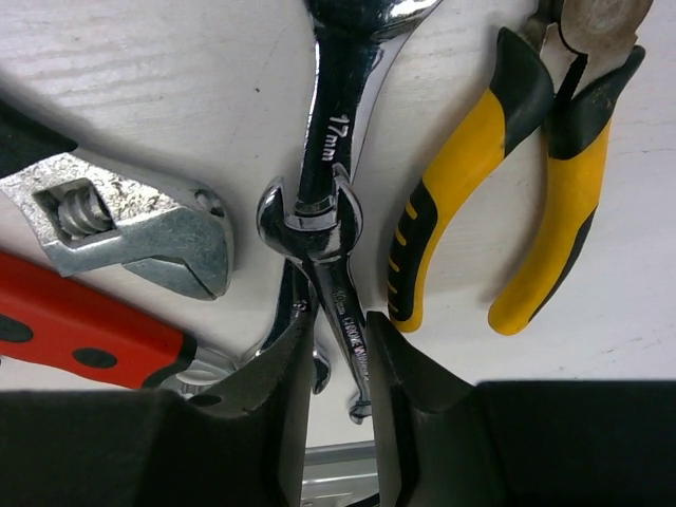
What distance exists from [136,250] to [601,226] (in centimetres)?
14.7

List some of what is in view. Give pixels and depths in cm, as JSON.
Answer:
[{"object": "slim silver spanner", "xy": [333, 301], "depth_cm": 13.9}, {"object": "red-handled adjustable wrench", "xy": [115, 259], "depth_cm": 11.7}]

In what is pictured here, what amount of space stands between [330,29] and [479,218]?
0.241 feet

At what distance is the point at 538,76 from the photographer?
3.56 inches

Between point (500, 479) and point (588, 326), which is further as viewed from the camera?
point (588, 326)

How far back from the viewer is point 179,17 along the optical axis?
0.290 ft

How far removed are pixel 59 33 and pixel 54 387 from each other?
0.483 ft

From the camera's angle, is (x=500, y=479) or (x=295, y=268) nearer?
(x=500, y=479)

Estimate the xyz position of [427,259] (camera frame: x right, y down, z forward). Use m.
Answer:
(0.026, 0.001, 0.126)

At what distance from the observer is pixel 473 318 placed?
0.167m

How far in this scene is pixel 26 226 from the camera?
11.9cm

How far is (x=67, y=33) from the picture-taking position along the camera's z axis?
88 mm

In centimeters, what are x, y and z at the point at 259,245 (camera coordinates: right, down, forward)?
(-2.6, -0.3, 13.1)

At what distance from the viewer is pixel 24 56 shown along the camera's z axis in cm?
9.1

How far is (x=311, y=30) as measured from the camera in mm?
93

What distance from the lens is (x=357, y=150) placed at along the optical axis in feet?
0.354

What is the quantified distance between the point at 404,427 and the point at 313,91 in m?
0.078

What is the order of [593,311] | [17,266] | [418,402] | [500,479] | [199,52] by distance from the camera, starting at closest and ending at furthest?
[500,479]
[418,402]
[199,52]
[17,266]
[593,311]
